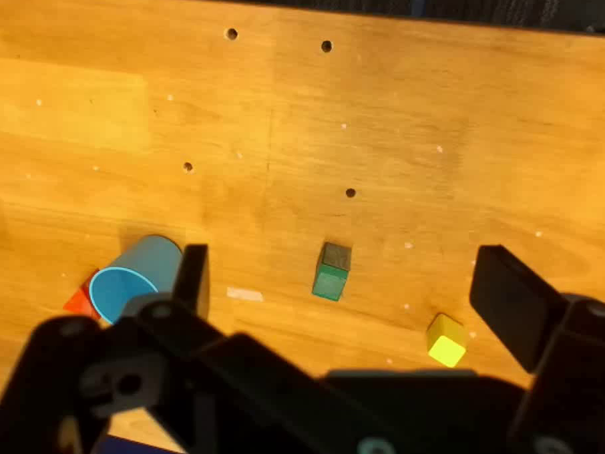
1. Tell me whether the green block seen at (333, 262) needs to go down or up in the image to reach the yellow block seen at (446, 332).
down
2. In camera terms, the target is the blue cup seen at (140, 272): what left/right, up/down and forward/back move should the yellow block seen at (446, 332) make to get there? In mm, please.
295 millimetres left / 60 millimetres up / 16 millimetres back
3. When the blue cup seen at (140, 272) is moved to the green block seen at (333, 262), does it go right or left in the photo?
right
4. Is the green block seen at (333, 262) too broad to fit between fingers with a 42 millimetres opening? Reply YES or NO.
NO
